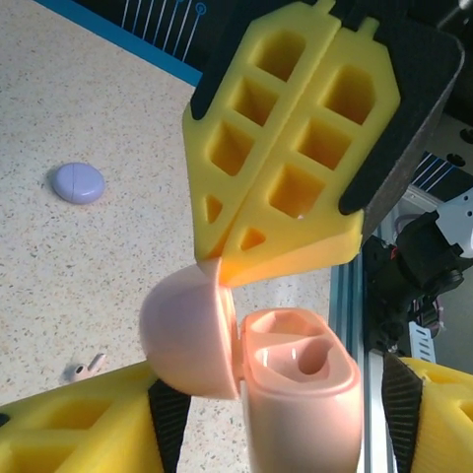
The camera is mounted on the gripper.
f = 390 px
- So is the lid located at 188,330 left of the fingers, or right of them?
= left
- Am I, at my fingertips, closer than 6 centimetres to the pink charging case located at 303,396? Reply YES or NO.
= YES
